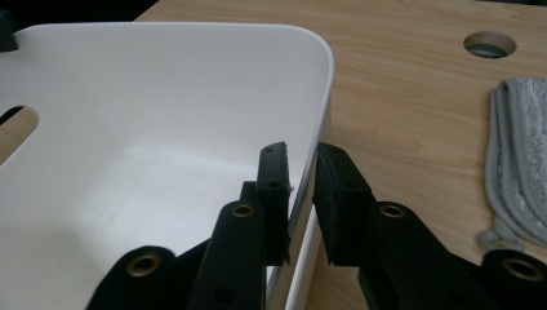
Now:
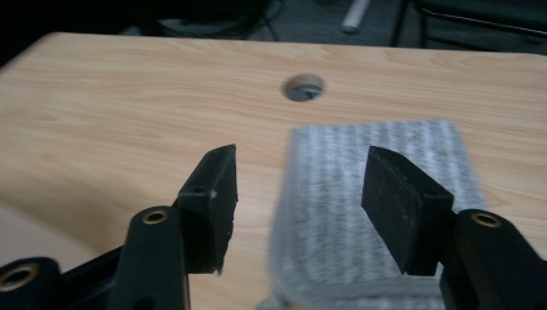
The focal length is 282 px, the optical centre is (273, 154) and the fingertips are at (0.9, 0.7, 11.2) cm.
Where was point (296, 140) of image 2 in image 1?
[514, 90]
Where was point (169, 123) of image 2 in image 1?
[341, 64]
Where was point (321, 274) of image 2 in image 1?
out of view
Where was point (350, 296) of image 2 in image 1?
out of view
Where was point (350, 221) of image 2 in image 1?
out of view
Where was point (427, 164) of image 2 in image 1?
out of view
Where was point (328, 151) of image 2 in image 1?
out of view
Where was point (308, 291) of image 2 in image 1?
out of view
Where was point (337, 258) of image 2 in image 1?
out of view
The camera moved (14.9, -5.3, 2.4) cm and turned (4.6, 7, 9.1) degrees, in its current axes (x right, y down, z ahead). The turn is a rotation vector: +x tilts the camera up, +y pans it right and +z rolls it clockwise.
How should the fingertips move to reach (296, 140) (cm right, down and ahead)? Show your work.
Same point in image 1: (514, 90)
Lens distortion: small
With the camera's turn undone = (514, 90) rotated by (-4.6, -7, -9.1) degrees = (447, 87)
Disparity in x = 447 - 296 = 151 px
Pixels from centre = 447 - 273 = 174 px
Depth = (focal length * move right - pixels from centre * move ahead) / disparity = (282 * 14.9 - 174 * 2.4) / 151 = (4201.8 - 417.6) / 151 = 3784.2 / 151 = 25.1 cm
Right of the camera = (x - centre x) * depth / focal length = (296 - 273) * 25.1 / 282 = 2.0 cm
Down from the camera = (y - centre y) * depth / focal length = (140 - 154) * 25.1 / 282 = -1.2 cm
From the fingertips = (right, down, depth) - fingertips = (2.0, -1.2, 25.1) - (0.9, 0.7, 11.2) = (1.1, -1.9, 13.9) cm
Between the fingers? no
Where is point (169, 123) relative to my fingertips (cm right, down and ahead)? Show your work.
Same point in image 1: (341, 64)
Lens distortion: small
With the camera's turn undone = (341, 64) rotated by (-4.6, -7, -9.1) degrees = (292, 83)
Disparity in x = 292 - 169 = 123 px
Pixels from centre = 292 - 273 = 19 px
Depth = (focal length * move right - pixels from centre * move ahead) / disparity = (282 * 14.9 - 19 * 2.4) / 123 = (4201.8 - 45.6) / 123 = 4156.2 / 123 = 33.8 cm
Right of the camera = (x - centre x) * depth / focal length = (169 - 273) * 33.8 / 282 = -12.5 cm
Down from the camera = (y - centre y) * depth / focal length = (123 - 154) * 33.8 / 282 = -3.7 cm
From the fingertips = (right, down, depth) - fingertips = (-12.5, -3.7, 33.8) - (0.9, 0.7, 11.2) = (-13.4, -4.4, 22.6) cm
Between the fingers? no
